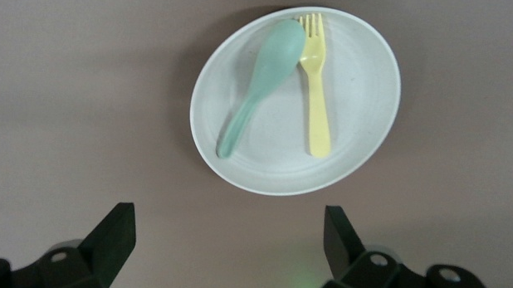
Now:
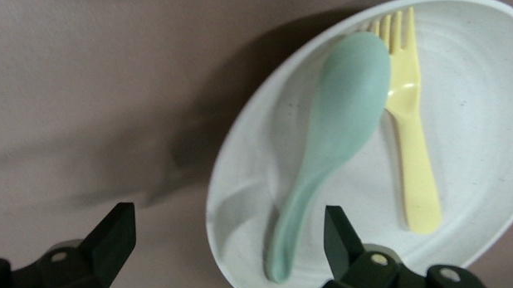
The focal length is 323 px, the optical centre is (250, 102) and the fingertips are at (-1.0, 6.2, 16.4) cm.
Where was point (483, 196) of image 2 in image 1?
[358, 141]
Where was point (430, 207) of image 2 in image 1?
[323, 140]
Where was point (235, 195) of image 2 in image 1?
[209, 96]
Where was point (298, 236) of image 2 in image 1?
[239, 133]
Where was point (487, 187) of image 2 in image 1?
[361, 136]
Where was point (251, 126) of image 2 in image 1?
[226, 57]
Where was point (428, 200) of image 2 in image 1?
[323, 135]
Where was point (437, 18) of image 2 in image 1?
[338, 23]
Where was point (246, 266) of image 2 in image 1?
[207, 143]
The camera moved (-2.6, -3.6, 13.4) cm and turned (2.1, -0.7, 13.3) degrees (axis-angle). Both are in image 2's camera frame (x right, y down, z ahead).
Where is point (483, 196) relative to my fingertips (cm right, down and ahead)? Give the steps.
In image 1: (358, 141)
Lens distortion: small
Corrected for the turn = (358, 141) rotated by (-2.1, 0.7, -13.3) degrees = (370, 127)
Shift in x = 370 − 483 = -113 px
Pixels from centre = 370 − 250 = 120 px
Depth = (focal length × move right − pixels from centre × move ahead) ÷ shift = (323 × (-2.6) − 120 × 13.4) ÷ (-113) = (-839.8 − 1608) ÷ (-113) = -2447.8 ÷ (-113) = 21.7 cm
Right of the camera ≈ 15.8 cm
Down from the camera ≈ 6.4 cm
Offset = (right, down, depth) − fingertips = (15.8, 6.4, 21.7) − (-1.0, 6.2, 16.4) = (16.8, 0.2, 5.3) cm
Between the fingers? no
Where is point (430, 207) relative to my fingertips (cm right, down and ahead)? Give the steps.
In image 1: (323, 140)
Lens distortion: small
Corrected for the turn = (323, 140) rotated by (-2.1, 0.7, -13.3) degrees = (336, 134)
Shift in x = 336 − 430 = -94 px
Pixels from centre = 336 − 250 = 86 px
Depth = (focal length × move right − pixels from centre × move ahead) ÷ shift = (323 × (-2.6) − 86 × 13.4) ÷ (-94) = (-839.8 − 1152.4) ÷ (-94) = -1992.2 ÷ (-94) = 21.2 cm
Right of the camera = (x − centre x) × depth ÷ focal length = (430 − 250) × 21.2 ÷ 323 = 11.8 cm
Down from the camera = (y − centre y) × depth ÷ focal length = (207 − 102) × 21.2 ÷ 323 = 6.9 cm
Offset = (right, down, depth) − fingertips = (11.8, 6.9, 21.2) − (-1.0, 6.2, 16.4) = (12.8, 0.7, 4.8) cm
Between the fingers? no
